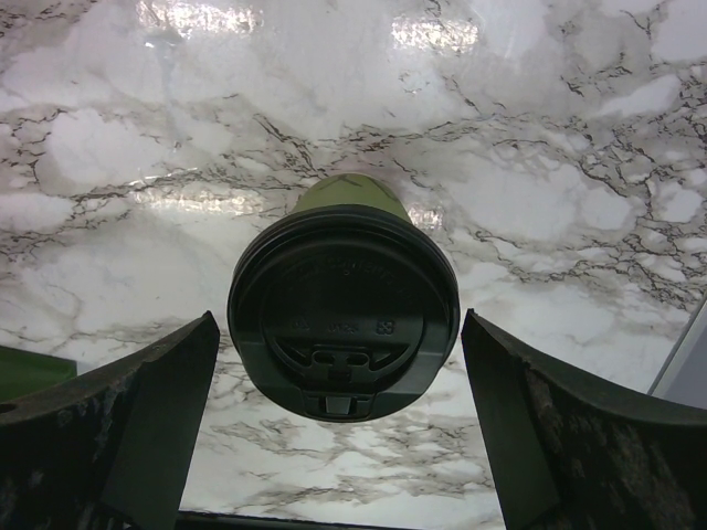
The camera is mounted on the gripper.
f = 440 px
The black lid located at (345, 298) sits 1.0 centimetres from the gripper's fingertips.
